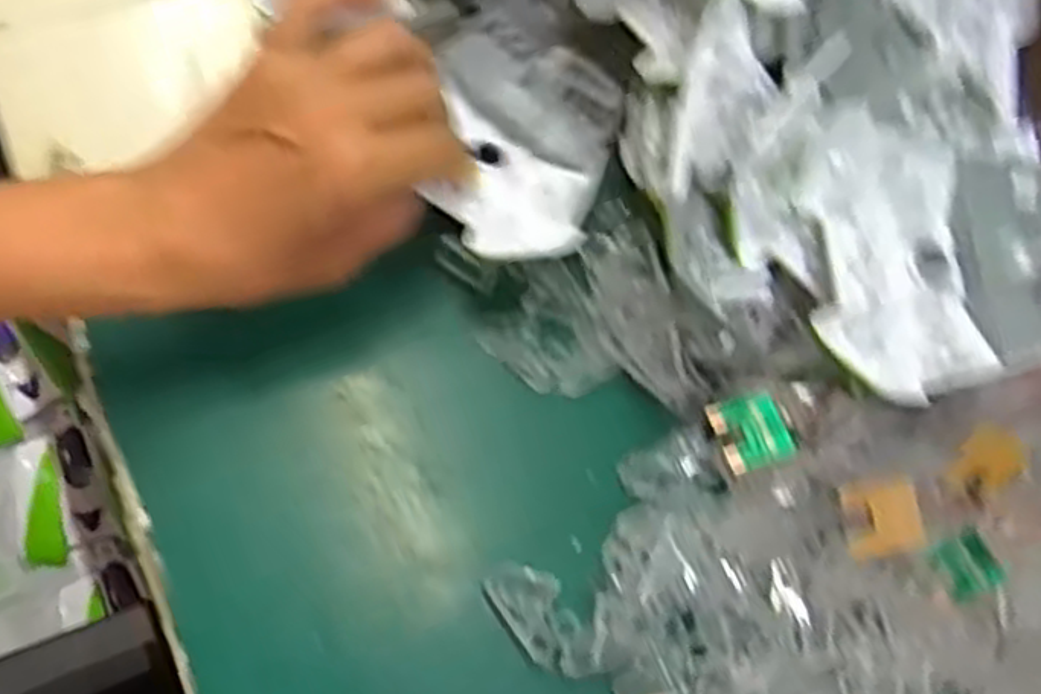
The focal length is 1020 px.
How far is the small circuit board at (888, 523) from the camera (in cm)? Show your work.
Edge pixels: (843, 511), (922, 511)
True size ≈ 2.9 cm
Size in the image = 922 - 843 = 79 px
Distance = focal length × true size / size in the image = 1020 × 2.9 / 79 = 37.4 cm
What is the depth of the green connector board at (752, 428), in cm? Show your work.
Edge pixels: (711, 438), (786, 413)
True size ≈ 3.1 cm
Size in the image = √((786 - 711)² + (438 - 413)²) = 79 px
Distance = focal length × true size / size in the image = 1020 × 3.1 / 79 = 40.0 cm
